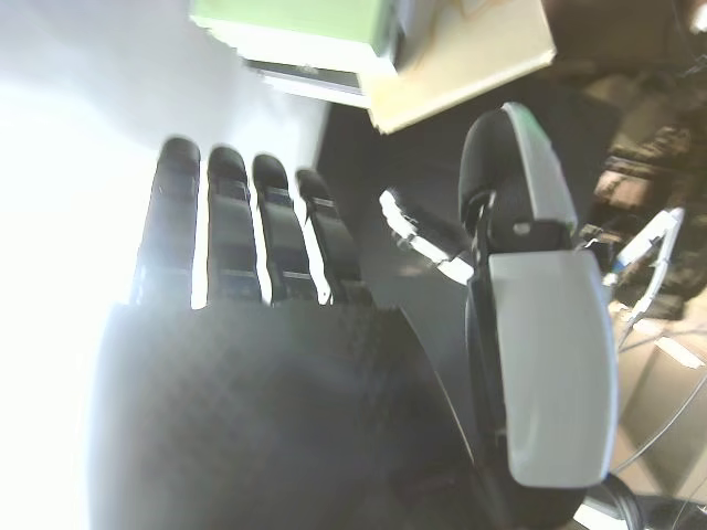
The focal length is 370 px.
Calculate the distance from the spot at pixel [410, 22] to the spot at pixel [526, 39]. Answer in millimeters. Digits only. 115
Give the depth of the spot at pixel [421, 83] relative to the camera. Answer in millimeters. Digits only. 369
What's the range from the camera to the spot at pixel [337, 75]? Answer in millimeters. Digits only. 410
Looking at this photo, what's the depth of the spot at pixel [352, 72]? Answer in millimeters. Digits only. 395
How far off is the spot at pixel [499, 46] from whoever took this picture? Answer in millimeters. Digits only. 330
